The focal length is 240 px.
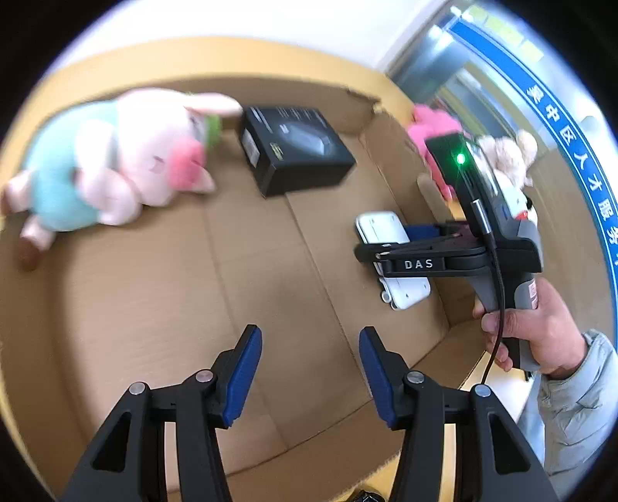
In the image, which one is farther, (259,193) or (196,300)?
(259,193)

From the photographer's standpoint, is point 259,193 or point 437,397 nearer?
point 437,397

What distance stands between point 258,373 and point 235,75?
28.3 cm

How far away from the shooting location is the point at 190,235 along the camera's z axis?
0.606 ft

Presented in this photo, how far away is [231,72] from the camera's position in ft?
1.006

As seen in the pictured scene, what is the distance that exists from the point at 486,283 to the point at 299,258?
0.161 metres

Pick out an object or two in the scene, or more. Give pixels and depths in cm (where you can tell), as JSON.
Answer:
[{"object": "cardboard box", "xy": [154, 294], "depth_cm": 15.7}, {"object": "teal shirt", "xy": [56, 164]}, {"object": "beige plush", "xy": [509, 154]}, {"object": "black product box", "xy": [294, 148], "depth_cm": 20.4}]

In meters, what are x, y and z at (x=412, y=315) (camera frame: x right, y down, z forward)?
(0.119, 0.056, 0.258)

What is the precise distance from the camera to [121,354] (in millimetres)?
130

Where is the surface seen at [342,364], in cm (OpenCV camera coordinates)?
(2.9, 8.8, 20.3)

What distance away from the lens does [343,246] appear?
0.249m

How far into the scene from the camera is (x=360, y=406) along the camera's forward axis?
0.640ft

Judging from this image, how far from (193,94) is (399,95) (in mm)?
722

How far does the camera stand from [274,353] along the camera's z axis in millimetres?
184

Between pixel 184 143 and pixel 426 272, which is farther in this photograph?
pixel 426 272

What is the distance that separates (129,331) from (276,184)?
0.181 metres

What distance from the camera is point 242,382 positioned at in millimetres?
82

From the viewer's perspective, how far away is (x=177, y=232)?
0.592ft
